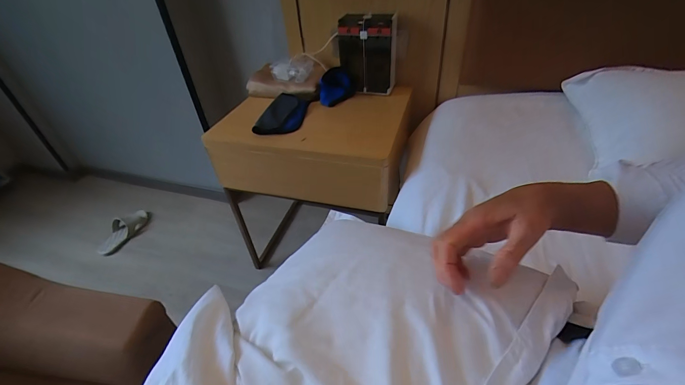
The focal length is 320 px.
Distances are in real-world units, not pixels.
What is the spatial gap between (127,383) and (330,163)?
601 millimetres

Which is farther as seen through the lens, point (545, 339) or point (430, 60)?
point (430, 60)

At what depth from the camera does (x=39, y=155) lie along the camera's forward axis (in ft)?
5.569

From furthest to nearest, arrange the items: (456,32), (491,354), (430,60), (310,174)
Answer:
(430,60) → (456,32) → (310,174) → (491,354)

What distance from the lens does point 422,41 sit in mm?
1120

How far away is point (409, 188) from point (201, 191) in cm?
121.8

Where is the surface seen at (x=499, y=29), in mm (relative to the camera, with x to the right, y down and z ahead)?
(489, -508, 1002)

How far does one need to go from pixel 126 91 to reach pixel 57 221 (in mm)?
723

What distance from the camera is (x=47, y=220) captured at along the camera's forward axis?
1.582m

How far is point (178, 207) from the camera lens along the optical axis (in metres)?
1.597

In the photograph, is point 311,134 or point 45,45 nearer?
point 311,134

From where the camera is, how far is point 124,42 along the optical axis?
4.329 ft

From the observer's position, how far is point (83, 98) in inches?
61.04

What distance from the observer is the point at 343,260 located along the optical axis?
428mm

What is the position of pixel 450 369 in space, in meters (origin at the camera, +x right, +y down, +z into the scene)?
(0.102, 0.167, 0.303)

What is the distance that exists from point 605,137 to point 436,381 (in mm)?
713

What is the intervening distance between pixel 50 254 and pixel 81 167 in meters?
0.557

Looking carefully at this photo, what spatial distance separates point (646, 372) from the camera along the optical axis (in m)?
0.156

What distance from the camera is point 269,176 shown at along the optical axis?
0.931m

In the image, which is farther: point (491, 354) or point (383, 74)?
point (383, 74)

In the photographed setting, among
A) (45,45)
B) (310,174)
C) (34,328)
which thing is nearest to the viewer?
(34,328)

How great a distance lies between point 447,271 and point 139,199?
1.714 m

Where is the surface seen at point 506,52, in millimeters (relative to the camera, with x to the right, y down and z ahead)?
(534, -457, 1047)
